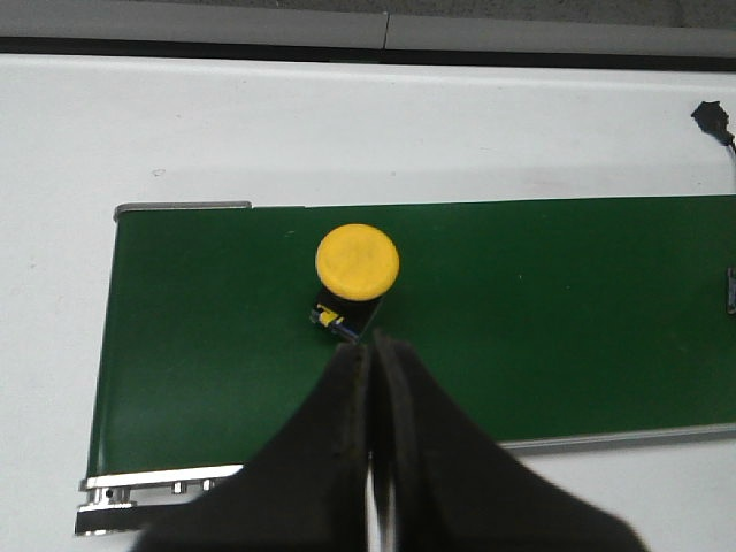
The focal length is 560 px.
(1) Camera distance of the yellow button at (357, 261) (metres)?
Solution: 0.269
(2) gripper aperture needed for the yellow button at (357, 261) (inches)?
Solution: 1.6
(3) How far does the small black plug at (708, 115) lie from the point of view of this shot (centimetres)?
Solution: 50.3
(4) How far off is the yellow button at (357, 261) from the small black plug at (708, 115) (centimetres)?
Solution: 40.5
